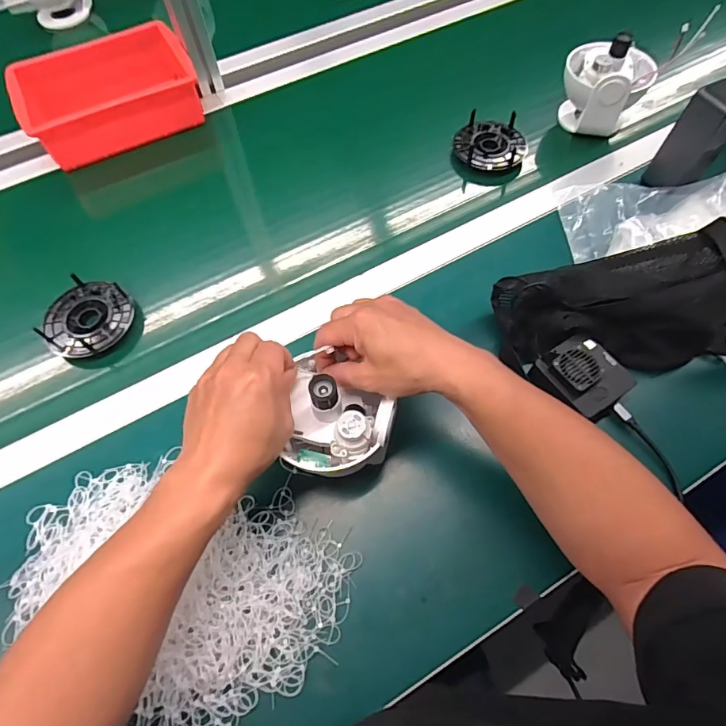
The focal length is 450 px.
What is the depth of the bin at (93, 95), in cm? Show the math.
Edge pixels: (17, 123), (192, 64)
True span ≈ 27.5 cm
Span in the image = √((192 − 17)² + (123 − 64)²) = 185 px
Distance from the camera = focal length × true span ÷ span in the image = 450 × 27.5 ÷ 185 = 66.9 cm
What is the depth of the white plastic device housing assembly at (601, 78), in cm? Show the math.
Edge pixels: (606, 41), (606, 137)
True span ≈ 13.4 cm
Span in the image = 137 − 41 = 96 px
Distance from the camera = focal length × true span ÷ span in the image = 450 × 13.4 ÷ 96 = 62.8 cm
